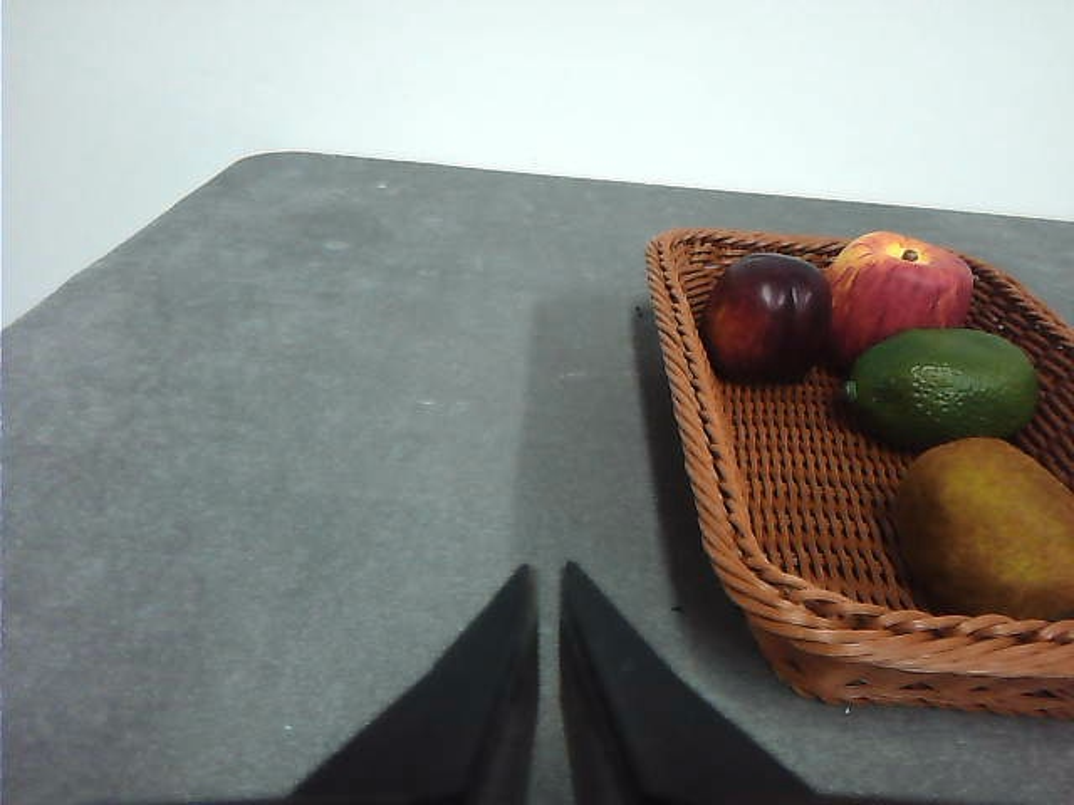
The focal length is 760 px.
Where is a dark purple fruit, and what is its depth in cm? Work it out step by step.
Position in the image: (769, 314)
Edge pixels: (702, 318), (831, 318)
Size in the image = 831 - 702 = 129 px
Actual size ≈ 6.2 cm
Depth = focal length * actual size / size in the image = 760 * 6.2 / 129 = 36.5 cm
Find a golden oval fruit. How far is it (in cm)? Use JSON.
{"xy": [990, 529], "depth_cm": 24.7}
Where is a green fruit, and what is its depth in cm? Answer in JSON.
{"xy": [942, 384], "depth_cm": 32.5}
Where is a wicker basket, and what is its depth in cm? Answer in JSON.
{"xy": [791, 554], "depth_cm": 28.8}
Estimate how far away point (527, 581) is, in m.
0.118
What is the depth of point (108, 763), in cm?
20.9
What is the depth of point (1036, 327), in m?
0.369
